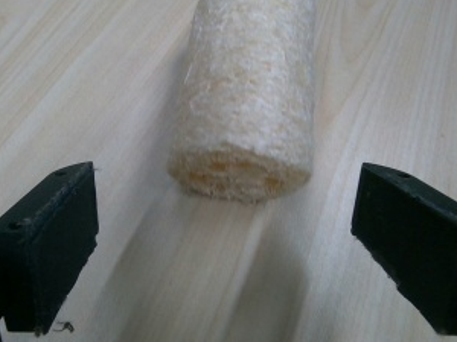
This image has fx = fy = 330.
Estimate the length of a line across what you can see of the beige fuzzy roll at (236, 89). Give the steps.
Real span ≈ 4.3 cm
Opposite edges: (182, 89), (313, 89)
Span in the image = 313 - 182 = 131 px
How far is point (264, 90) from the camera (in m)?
0.096
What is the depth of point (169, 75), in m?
0.156
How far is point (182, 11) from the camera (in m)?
0.175
